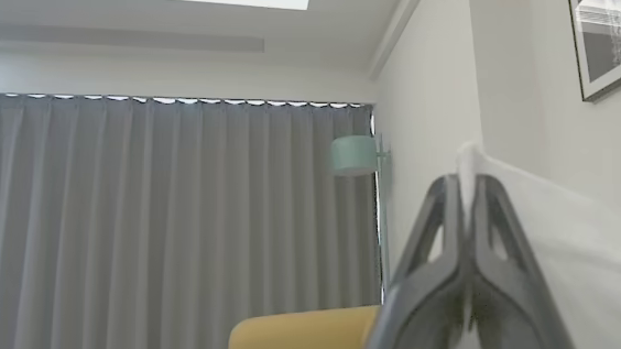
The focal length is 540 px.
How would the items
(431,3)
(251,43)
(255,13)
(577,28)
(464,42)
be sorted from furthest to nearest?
1. (251,43)
2. (255,13)
3. (431,3)
4. (464,42)
5. (577,28)

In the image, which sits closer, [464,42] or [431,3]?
[464,42]

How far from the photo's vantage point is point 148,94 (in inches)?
153.62

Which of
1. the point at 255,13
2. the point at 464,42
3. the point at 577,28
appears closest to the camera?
the point at 577,28

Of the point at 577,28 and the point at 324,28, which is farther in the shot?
the point at 324,28

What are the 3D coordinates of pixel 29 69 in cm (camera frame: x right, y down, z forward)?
(-171.0, -66.4, 386.7)

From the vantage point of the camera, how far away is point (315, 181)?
3884mm

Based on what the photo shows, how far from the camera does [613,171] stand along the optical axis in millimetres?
1540

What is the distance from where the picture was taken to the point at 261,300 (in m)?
3.699

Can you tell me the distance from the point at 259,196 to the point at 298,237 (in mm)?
379

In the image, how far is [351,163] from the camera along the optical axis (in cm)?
333.2

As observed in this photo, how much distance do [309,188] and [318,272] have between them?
0.572m

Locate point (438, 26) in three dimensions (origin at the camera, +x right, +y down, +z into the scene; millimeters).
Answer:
(590, -699, 2461)

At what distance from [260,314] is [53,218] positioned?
135.4 cm

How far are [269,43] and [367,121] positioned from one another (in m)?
0.879

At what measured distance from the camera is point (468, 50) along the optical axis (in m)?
2.081

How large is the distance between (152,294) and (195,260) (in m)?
0.304

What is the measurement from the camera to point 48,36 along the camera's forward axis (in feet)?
12.224

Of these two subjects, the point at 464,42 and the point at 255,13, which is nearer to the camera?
the point at 464,42

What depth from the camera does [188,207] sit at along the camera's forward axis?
12.412 feet

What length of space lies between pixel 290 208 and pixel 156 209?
2.652 ft

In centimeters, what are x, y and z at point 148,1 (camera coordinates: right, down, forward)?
(-88.0, -97.1, 328.6)

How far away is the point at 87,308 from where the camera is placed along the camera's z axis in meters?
3.592
